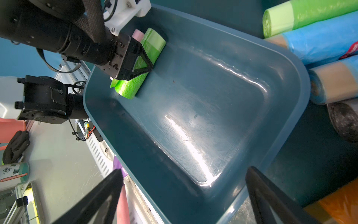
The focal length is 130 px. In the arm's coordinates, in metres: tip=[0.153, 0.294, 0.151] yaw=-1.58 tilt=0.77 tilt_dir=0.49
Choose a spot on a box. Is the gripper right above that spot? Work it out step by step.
Box: pixel (302, 81)
Spot straight below the gripper: (215, 153)
Error right in the image ~ 0.102 m
Error up in the image ~ 0.081 m
Image right, in the arm's axes = (cos(yaw), sin(yaw)) = (cos(-1.58), sin(-1.58)) = (-0.009, -1.000)
Image up, in the arm's axes = (-sin(yaw), cos(yaw)) = (1.000, -0.009)
Move = error right * image right + error up * image up = 0.102 * (-0.009, -1.000) + 0.081 * (1.000, -0.009) = (0.080, -0.103) m
New position = tip + move = (0.153, 0.294) + (0.080, -0.103) = (0.233, 0.191) m
Length of the move = sqrt(0.080**2 + (-0.103)**2) = 0.130 m
Lined up (within 0.02 m)? 0.130 >= 0.02, so no
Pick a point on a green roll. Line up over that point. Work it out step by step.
Green roll: pixel (127, 87)
Spot straight below the gripper: (215, 153)
Error right in the image ~ -0.166 m
Error up in the image ~ 0.121 m
Image right, in the arm's axes = (cos(yaw), sin(yaw)) = (cos(-1.58), sin(-1.58)) = (-0.009, -1.000)
Image up, in the arm's axes = (-sin(yaw), cos(yaw)) = (1.000, -0.009)
Move = error right * image right + error up * image up = -0.166 * (-0.009, -1.000) + 0.121 * (1.000, -0.009) = (0.122, 0.165) m
New position = tip + move = (0.153, 0.294) + (0.122, 0.165) = (0.275, 0.459) m
Length of the move = sqrt(0.122**2 + 0.165**2) = 0.205 m
Lined up before moving (within 0.02 m)? 0.205 >= 0.02, so no
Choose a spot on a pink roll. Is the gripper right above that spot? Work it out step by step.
Pink roll: pixel (137, 33)
Spot straight below the gripper: (215, 153)
Error right in the image ~ -0.152 m
Error up in the image ~ 0.240 m
Image right, in the arm's axes = (cos(yaw), sin(yaw)) = (cos(-1.58), sin(-1.58)) = (-0.009, -1.000)
Image up, in the arm's axes = (-sin(yaw), cos(yaw)) = (1.000, -0.009)
Move = error right * image right + error up * image up = -0.152 * (-0.009, -1.000) + 0.240 * (1.000, -0.009) = (0.241, 0.150) m
New position = tip + move = (0.153, 0.294) + (0.241, 0.150) = (0.394, 0.444) m
Length of the move = sqrt(0.241**2 + 0.150**2) = 0.284 m
Lined up (within 0.02 m)? 0.284 >= 0.02, so no
